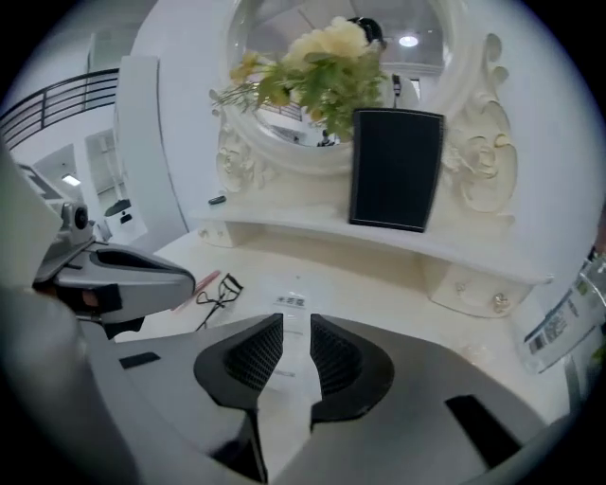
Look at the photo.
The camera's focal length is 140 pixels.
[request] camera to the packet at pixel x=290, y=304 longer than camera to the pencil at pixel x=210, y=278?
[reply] nope
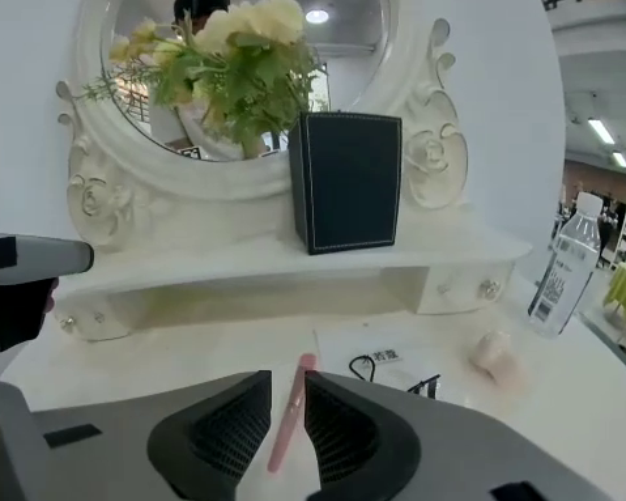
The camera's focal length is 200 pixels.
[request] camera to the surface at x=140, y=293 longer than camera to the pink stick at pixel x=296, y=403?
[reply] yep
